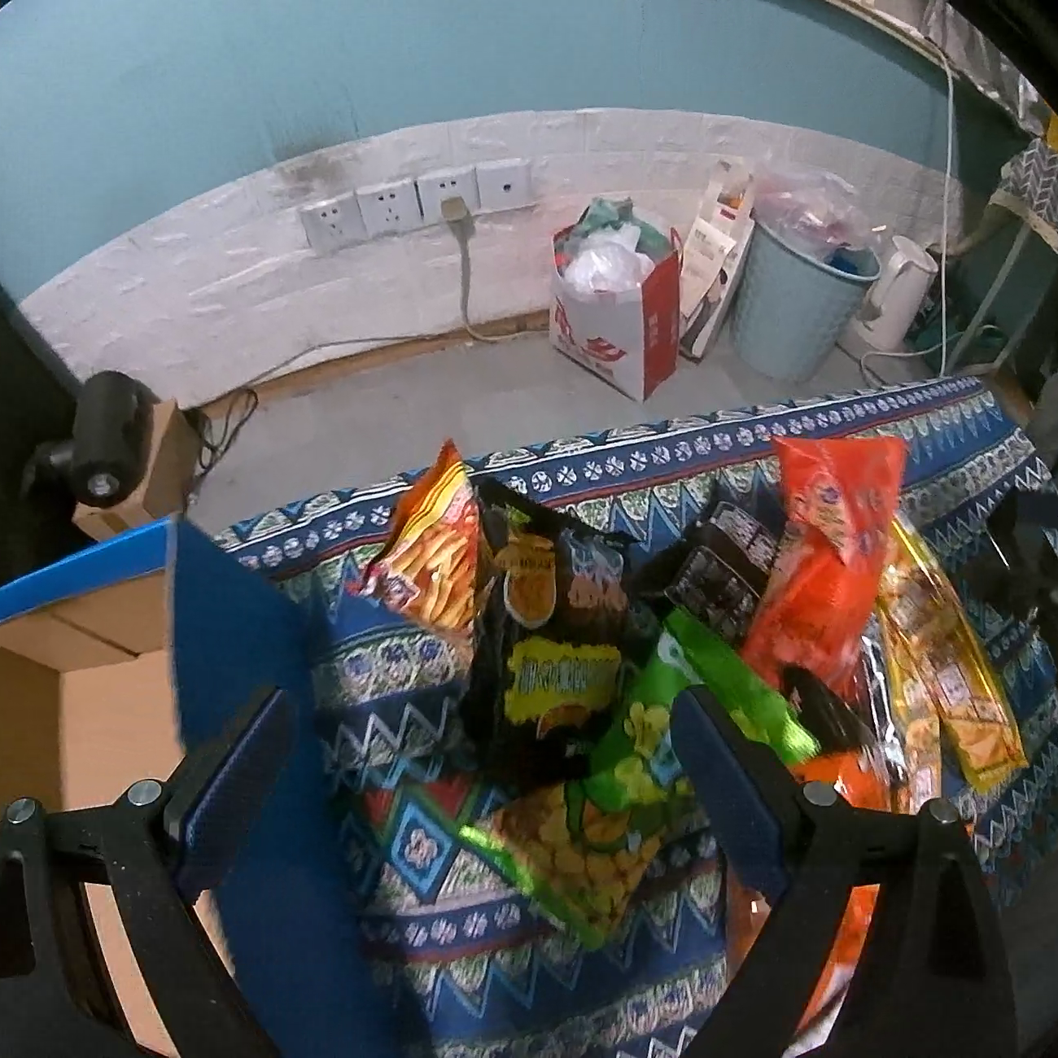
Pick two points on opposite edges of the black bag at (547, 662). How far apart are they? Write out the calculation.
True size ≈ 10.6 cm
Edges: (540, 785), (557, 511)
Size in the image = √((557 - 540)² + (785 - 511)²) = 275 px
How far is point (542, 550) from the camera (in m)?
0.177
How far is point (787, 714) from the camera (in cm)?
15.5
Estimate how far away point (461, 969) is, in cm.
16.0
